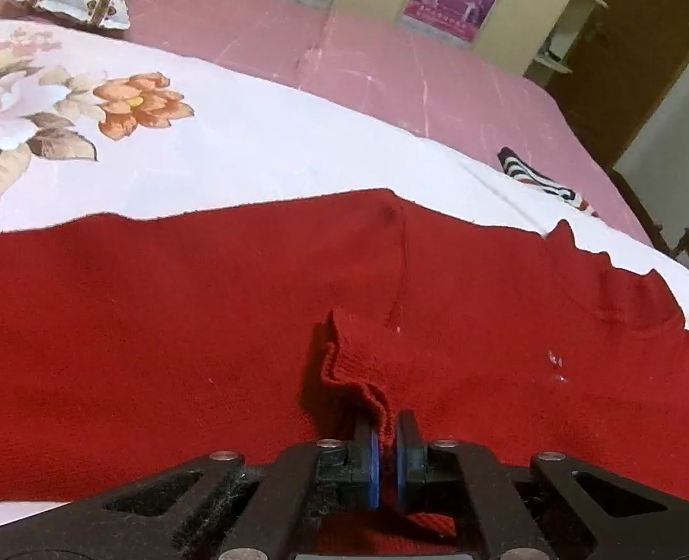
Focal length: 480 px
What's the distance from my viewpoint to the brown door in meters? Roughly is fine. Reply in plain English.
Looking through the camera, the brown door is about 2.0 m away.
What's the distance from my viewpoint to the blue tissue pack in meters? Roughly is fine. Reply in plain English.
I can't spot any blue tissue pack.
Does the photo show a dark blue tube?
no
